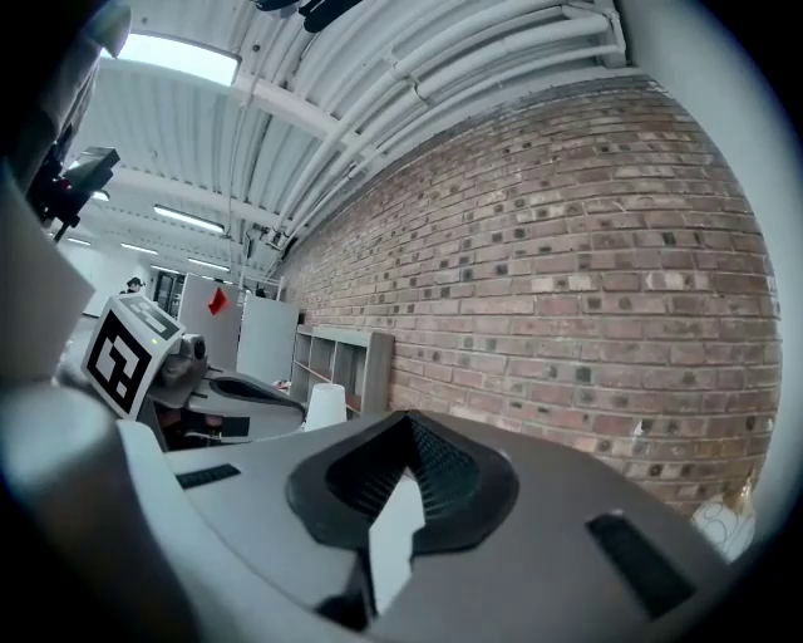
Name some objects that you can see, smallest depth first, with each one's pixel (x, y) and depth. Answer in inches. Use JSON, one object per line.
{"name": "white lampshade", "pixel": [326, 407], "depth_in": 23.2}
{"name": "gray wooden cubby shelf", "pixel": [356, 361], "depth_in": 36.9}
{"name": "white partition panel", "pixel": [269, 325], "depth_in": 55.4}

